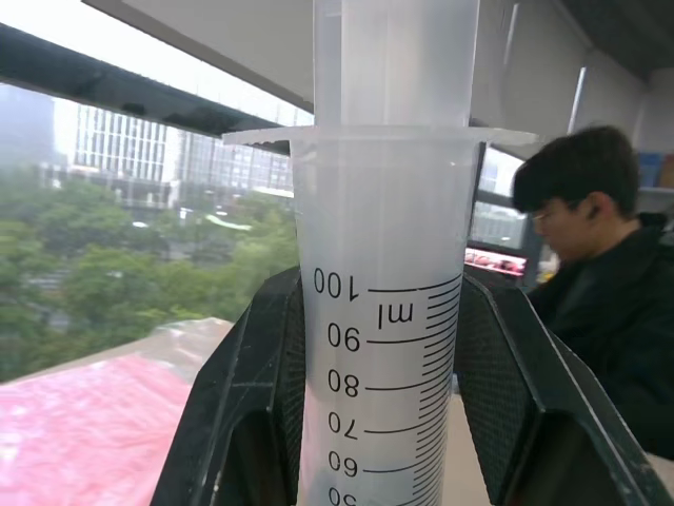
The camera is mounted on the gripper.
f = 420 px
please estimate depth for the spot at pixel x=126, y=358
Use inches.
18.0 in
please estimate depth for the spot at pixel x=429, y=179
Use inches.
2.8 in
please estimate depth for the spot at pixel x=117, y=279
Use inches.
34.0 in
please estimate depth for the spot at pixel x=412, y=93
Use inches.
2.8 in
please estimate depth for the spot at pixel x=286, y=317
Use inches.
2.9 in
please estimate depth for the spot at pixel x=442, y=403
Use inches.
3.5 in
